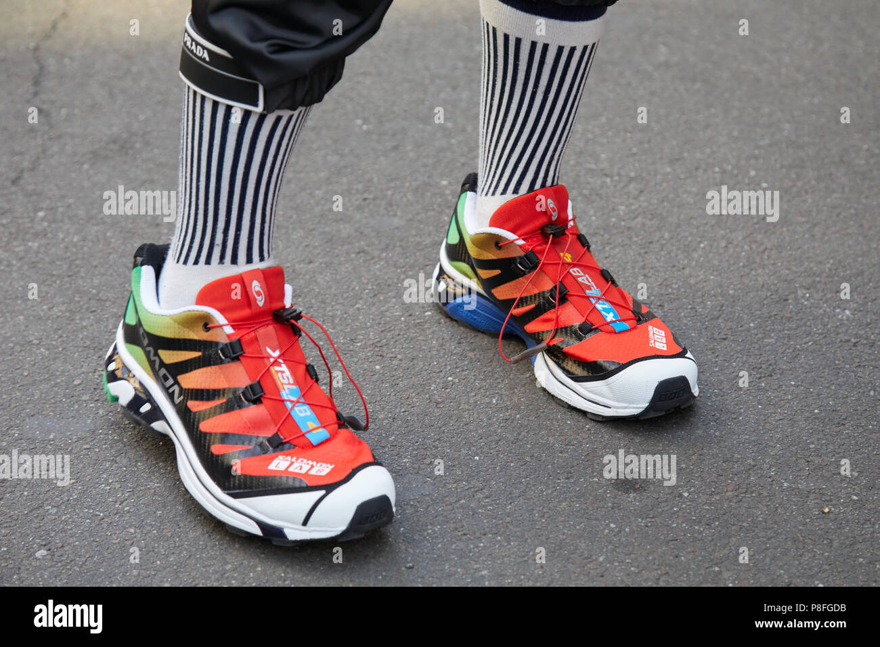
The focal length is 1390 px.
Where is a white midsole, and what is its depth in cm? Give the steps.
Location: (596, 390)
Edges: (432, 281), (696, 395)
Span in the image = sqrt((696 - 432)^2 + (395 - 281)^2) = 288 px
Physical span: about 25.2 cm
Depth = focal length * physical span / span in the image = 1390 * 25.2 / 288 = 121.6 cm
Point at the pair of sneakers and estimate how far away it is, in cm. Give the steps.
Location: (289, 407)
Edges: (135, 420), (645, 305)
Span in the image = sqrt((645 - 135)^2 + (420 - 305)^2) = 523 px
Physical span: about 43.2 cm
Depth = focal length * physical span / span in the image = 1390 * 43.2 / 523 = 114.8 cm
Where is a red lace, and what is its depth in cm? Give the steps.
Location: (311, 381)
Edges: (247, 319), (363, 429)
Span in the image = sqrt((363 - 247)^2 + (429 - 319)^2) = 160 px
Physical span: about 12.9 cm
Depth = focal length * physical span / span in the image = 1390 * 12.9 / 160 = 112.1 cm
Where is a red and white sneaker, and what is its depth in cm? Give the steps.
Location: (246, 409)
Edges: (133, 271), (360, 535)
Span in the image = sqrt((360 - 133)^2 + (535 - 271)^2) = 348 px
Physical span: about 27.9 cm
Depth = focal length * physical span / span in the image = 1390 * 27.9 / 348 = 111.4 cm
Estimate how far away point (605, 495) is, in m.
1.159
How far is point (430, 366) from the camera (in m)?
1.315
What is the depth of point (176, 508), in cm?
113.0
